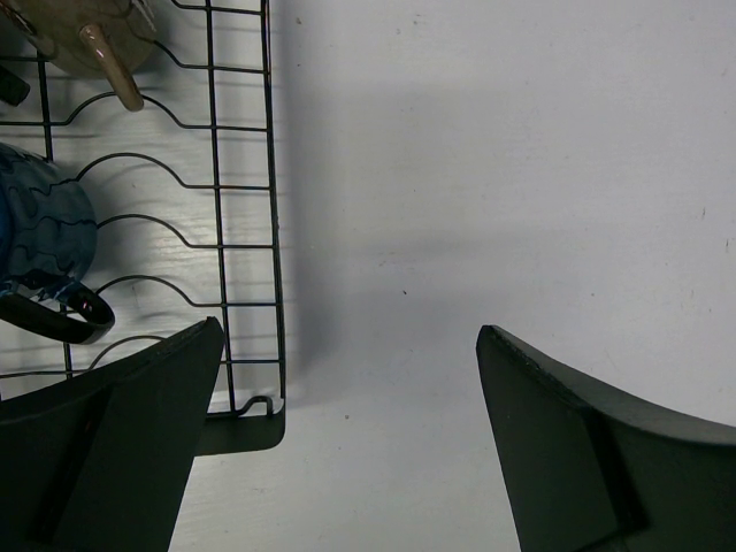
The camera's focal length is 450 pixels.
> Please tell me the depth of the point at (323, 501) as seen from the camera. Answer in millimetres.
315
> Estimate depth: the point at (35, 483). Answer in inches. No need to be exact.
3
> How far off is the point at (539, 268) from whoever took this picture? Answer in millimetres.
340
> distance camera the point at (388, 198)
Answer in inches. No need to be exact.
12
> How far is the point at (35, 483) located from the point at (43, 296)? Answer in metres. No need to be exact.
0.19
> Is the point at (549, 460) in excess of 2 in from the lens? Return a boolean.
True
